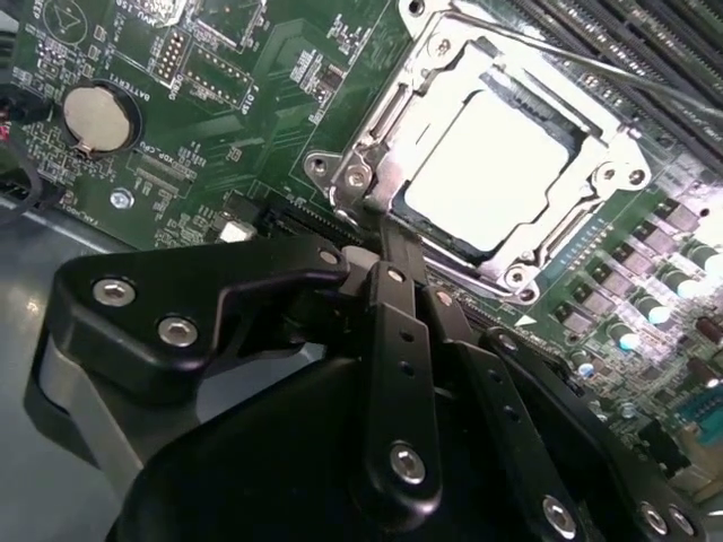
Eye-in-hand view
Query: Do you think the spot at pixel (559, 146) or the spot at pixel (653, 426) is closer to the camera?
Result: the spot at pixel (559, 146)
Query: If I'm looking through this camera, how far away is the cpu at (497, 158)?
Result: 14.3 centimeters
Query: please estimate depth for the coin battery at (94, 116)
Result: 13.8 centimeters
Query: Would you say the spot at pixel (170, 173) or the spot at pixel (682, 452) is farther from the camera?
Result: the spot at pixel (682, 452)
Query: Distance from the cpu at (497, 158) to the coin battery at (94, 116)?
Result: 12.8 centimeters
